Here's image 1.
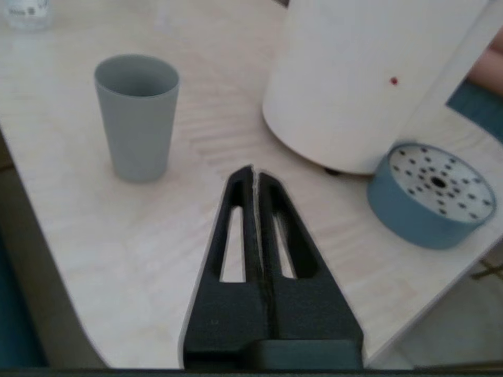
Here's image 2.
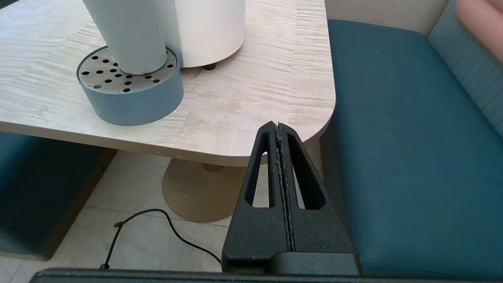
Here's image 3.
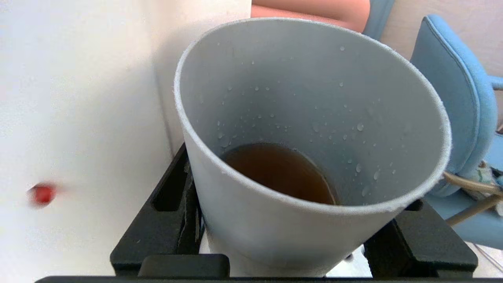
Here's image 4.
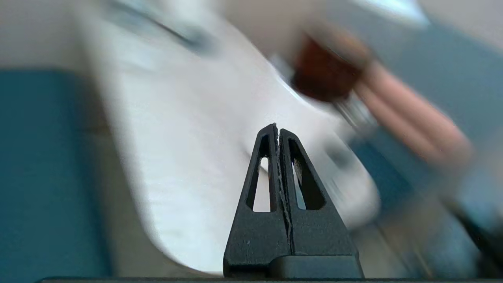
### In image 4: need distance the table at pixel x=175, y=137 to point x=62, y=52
The Euclidean distance from the table at pixel x=175, y=137 to point x=62, y=52 measures 870 mm.

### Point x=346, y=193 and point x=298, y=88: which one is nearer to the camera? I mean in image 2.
Of point x=346, y=193 and point x=298, y=88, the shallower in depth is point x=298, y=88.

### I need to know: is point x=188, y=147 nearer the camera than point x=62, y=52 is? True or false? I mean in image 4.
True

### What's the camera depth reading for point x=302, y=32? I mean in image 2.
Along the camera's viewing axis, point x=302, y=32 is 493 mm out.

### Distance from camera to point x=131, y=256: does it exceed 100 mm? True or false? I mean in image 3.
False

